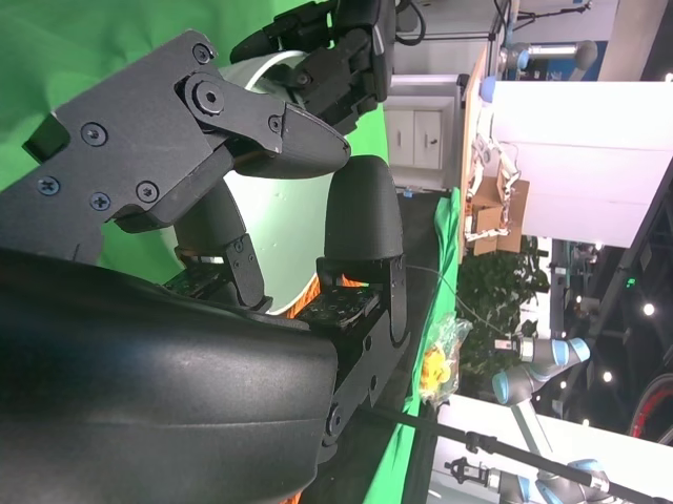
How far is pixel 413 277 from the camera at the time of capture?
47.08 inches

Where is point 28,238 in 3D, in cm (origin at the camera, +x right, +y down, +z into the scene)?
(-6.1, -0.2, 7.9)

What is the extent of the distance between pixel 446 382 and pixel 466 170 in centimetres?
125.4

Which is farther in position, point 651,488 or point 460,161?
point 460,161

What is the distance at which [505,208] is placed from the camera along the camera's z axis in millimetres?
2460

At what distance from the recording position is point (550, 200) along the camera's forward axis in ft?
8.64

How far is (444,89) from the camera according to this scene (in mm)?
2105

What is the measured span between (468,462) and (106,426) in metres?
1.61

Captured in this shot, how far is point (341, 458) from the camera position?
0.88 meters

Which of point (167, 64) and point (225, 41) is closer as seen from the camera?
point (167, 64)

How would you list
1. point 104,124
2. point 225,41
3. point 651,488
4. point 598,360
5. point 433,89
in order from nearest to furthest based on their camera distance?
1. point 104,124
2. point 225,41
3. point 651,488
4. point 433,89
5. point 598,360

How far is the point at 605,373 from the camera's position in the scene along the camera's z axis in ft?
18.61

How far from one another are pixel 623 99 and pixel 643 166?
0.45 meters

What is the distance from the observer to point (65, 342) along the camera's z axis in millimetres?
65

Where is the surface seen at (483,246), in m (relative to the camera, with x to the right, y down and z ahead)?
(0.880, -0.028, 2.546)

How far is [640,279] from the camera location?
5655mm

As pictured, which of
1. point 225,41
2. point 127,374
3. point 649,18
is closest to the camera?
point 127,374

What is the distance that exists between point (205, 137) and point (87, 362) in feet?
0.22

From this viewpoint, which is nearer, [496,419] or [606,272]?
[496,419]

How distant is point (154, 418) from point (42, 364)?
0.065ft

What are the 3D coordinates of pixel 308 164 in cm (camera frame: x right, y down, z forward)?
(-1.2, -3.1, 14.7)

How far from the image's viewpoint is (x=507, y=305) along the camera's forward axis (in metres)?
4.63

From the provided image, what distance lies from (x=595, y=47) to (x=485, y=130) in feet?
3.02
